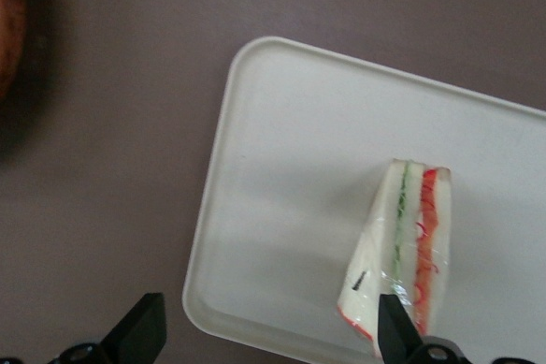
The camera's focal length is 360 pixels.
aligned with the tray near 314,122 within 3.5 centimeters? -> no
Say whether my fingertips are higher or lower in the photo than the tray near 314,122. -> lower
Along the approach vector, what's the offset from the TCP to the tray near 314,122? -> 5.6 inches
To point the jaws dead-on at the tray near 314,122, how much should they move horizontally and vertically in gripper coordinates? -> right: 0.9 inches and up: 3.1 inches
